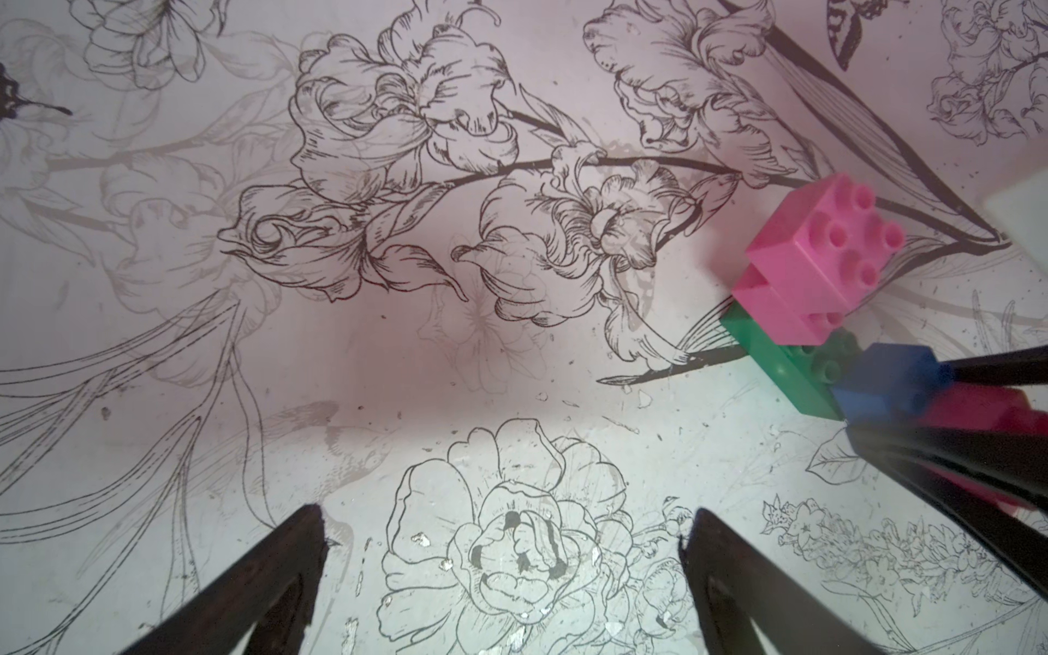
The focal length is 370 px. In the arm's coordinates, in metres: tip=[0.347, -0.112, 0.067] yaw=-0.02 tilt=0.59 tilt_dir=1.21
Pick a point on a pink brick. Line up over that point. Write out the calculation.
Pink brick: at (824, 246)
Spot straight below the gripper: (477, 466)
Error right in the image ≈ 0.103 m
Error up in the image ≈ 0.074 m
Image right, in the arm's axes = (cos(yaw), sin(yaw)) = (cos(-0.02), sin(-0.02)) = (1.000, -0.020)
Image up, in the arm's axes = (-sin(yaw), cos(yaw)) = (0.020, 1.000)
Move = error right · image right + error up · image up = 0.103 · (1.000, -0.020) + 0.074 · (0.020, 1.000) = (0.104, 0.072) m
New position = tip + move = (0.347, -0.112) + (0.104, 0.072) = (0.451, -0.040) m
Distance to move = √(0.104² + 0.072²) = 0.126 m
Lined up to begin with (within 0.02 m)? 0.126 ≥ 0.02, so no
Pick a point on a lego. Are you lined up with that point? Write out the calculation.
Lego: at (893, 380)
Spot straight below the gripper: (477, 466)
Error right in the image ≈ 0.154 m
Error up in the image ≈ 0.032 m
Image right, in the arm's axes = (cos(yaw), sin(yaw)) = (cos(-0.02), sin(-0.02)) = (1.000, -0.020)
Image up, in the arm's axes = (-sin(yaw), cos(yaw)) = (0.020, 1.000)
Move = error right · image right + error up · image up = 0.154 · (1.000, -0.020) + 0.032 · (0.020, 1.000) = (0.155, 0.029) m
New position = tip + move = (0.347, -0.112) + (0.155, 0.029) = (0.502, -0.083) m
Distance to move = √(0.155² + 0.029²) = 0.158 m
Lined up (within 0.02 m)? 0.158 ≥ 0.02, so no
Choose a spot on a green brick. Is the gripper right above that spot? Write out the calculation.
Green brick: at (802, 369)
Spot straight below the gripper: (477, 466)
Error right in the image ≈ 0.137 m
Error up in the image ≈ 0.036 m
Image right, in the arm's axes = (cos(yaw), sin(yaw)) = (cos(-0.02), sin(-0.02)) = (1.000, -0.020)
Image up, in the arm's axes = (-sin(yaw), cos(yaw)) = (0.020, 1.000)
Move = error right · image right + error up · image up = 0.137 · (1.000, -0.020) + 0.036 · (0.020, 1.000) = (0.138, 0.033) m
New position = tip + move = (0.347, -0.112) + (0.138, 0.033) = (0.485, -0.079) m
Distance to move = √(0.138² + 0.033²) = 0.142 m
Lined up (within 0.02 m)? 0.142 ≥ 0.02, so no
